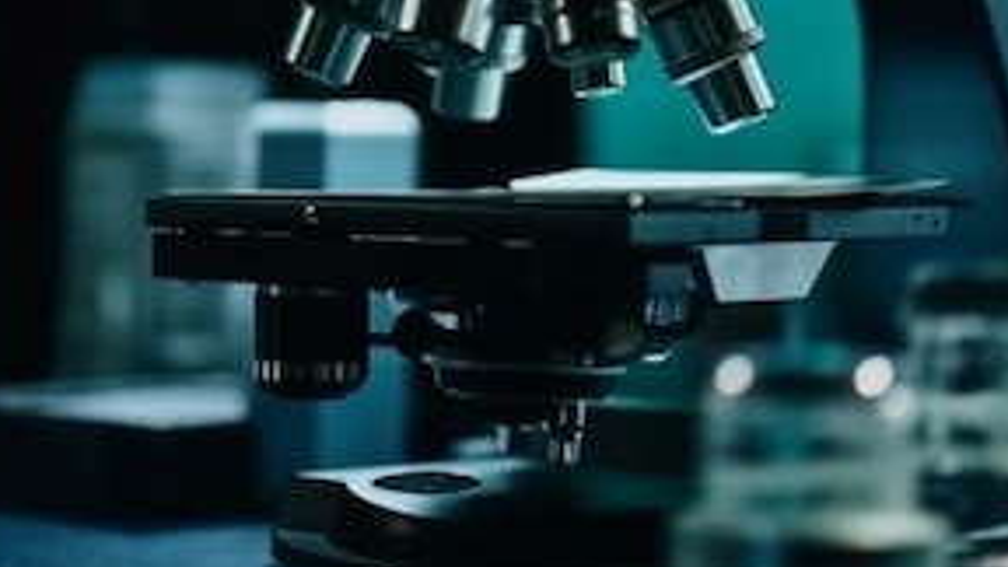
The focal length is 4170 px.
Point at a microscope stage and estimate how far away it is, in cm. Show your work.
Location: (537, 232)
Opposite edges: (159, 239), (943, 225)
Span in the image = √((943 − 159)² + (239 − 225)²) = 784 px
Physical span ≈ 13.8 cm
Depth = focal length × physical span / span in the image = 4170 × 13.8 / 784 = 73.4 cm
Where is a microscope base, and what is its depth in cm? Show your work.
Location: (484, 540)
Opposite edges: (274, 530), (666, 547)
Span in the image = √((666 − 274)² + (547 − 530)²) = 392 px
Physical span ≈ 7.3 cm
Depth = focal length × physical span / span in the image = 4170 × 7.3 / 392 = 77.7 cm
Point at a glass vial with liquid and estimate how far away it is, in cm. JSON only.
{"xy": [810, 561], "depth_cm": 62.5}
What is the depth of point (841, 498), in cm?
62.8
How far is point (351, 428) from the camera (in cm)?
89.0
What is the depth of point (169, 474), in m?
0.889
